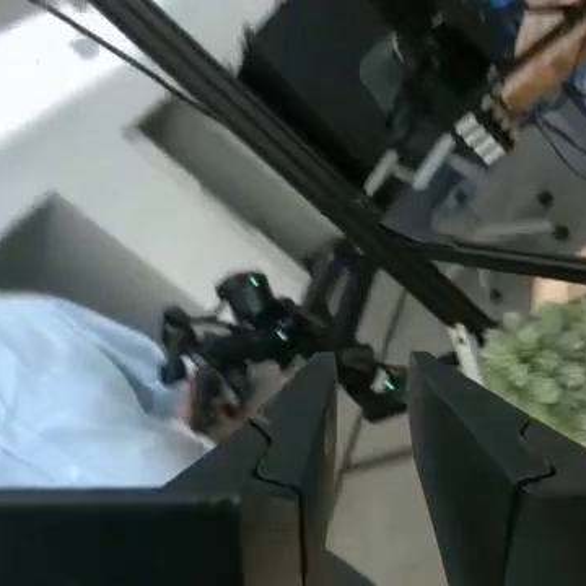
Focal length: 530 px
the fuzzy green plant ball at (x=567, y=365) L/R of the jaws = Right.
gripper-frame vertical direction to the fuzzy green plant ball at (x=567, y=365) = Down.
